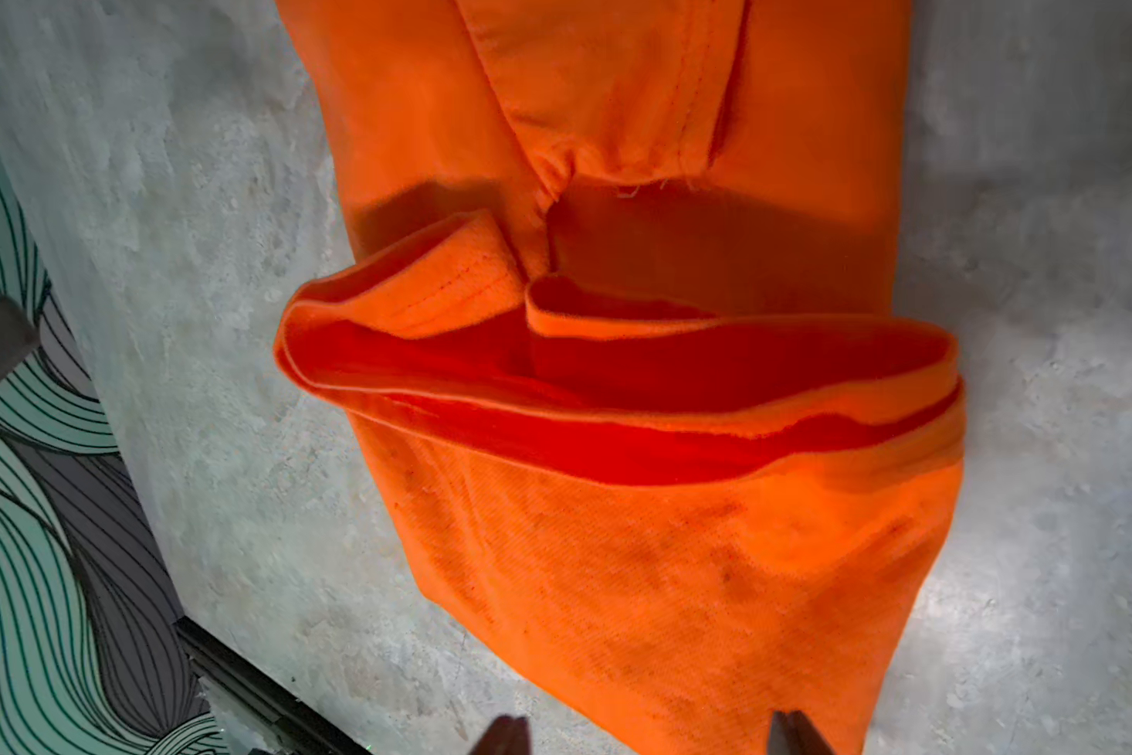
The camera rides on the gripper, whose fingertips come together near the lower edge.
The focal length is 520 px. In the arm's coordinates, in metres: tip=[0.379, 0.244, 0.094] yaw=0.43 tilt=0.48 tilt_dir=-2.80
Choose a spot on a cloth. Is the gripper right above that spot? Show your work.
Cloth: at (659, 429)
Where the gripper would land: (742, 554)
Error right in the image ≈ -0.020 m
Error up in the image ≈ 0.036 m
Image right, in the arm's axes = (cos(yaw), sin(yaw)) = (cos(0.43), sin(0.43)) = (0.909, 0.417)
Image up, in the arm's axes = (-sin(yaw), cos(yaw)) = (-0.417, 0.909)
Move = error right × image right + error up × image up = -0.020 × (0.909, 0.417) + 0.036 × (-0.417, 0.909) = (-0.033, 0.024) m
Goal = tip + move = (0.379, 0.244) + (-0.033, 0.024) = (0.346, 0.268) m
Distance to move = √((-0.033)² + 0.024²) = 0.041 m
Lined up (within 0.02 m)? 0.041 ≥ 0.02, so no
